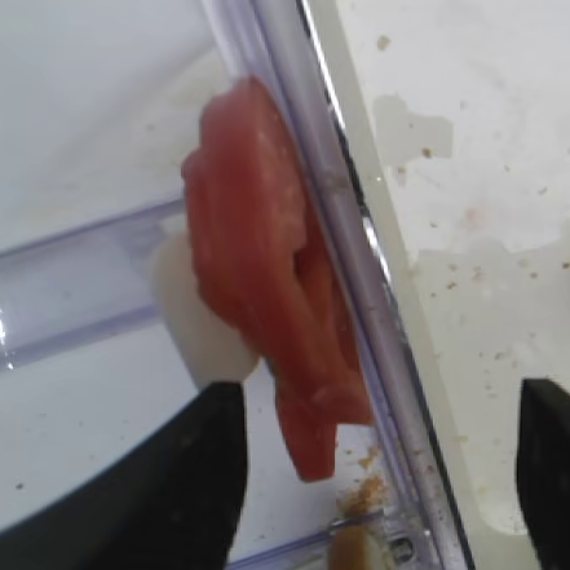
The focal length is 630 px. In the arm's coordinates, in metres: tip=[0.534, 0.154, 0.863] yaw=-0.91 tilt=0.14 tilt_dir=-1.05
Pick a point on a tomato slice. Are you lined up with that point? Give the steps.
Tomato slice: at (264, 270)
Spot straight below the gripper: (349, 296)
Error right in the picture ≈ -0.022 m
Error up in the picture ≈ 0.024 m
Picture right, in the arm's axes = (cos(yaw), sin(yaw)) = (cos(-0.91), sin(-0.91)) = (0.614, -0.790)
Picture up, in the arm's axes = (-sin(yaw), cos(yaw)) = (0.790, 0.614)
Move = error right × picture right + error up × picture up = -0.022 × (0.614, -0.790) + 0.024 × (0.790, 0.614) = (0.005, 0.032) m
Goal = tip + move = (0.534, 0.154) + (0.005, 0.032) = (0.539, 0.186) m
Distance to move = √(0.005² + 0.032²) = 0.032 m
Lined up (within 0.02 m)? 0.032 ≥ 0.02, so no
